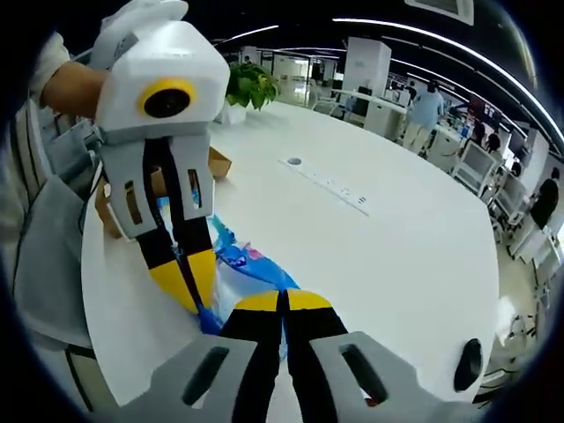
Query: Need to know how much deeper the white table near (397, 247) is than the point at (125, 168). Give it in mm. Just the number.
Result: 216
Query: Need to know how much deeper the point at (233, 89) is than the point at (306, 169). Give it in mm. Just the number.
Result: 130
Query: Need to know how much deeper the point at (340, 106) is than the point at (159, 215). Give it in mm. Just the number.
Result: 3877
Query: Now determine: the point at (420, 211) or the point at (363, 101), which is farther from the camera?
Result: point at (363, 101)
Query: How much distance lies between the point at (340, 106) and the white table near (397, 247), point to point? Give it in mm. Just the number.
Result: 4686
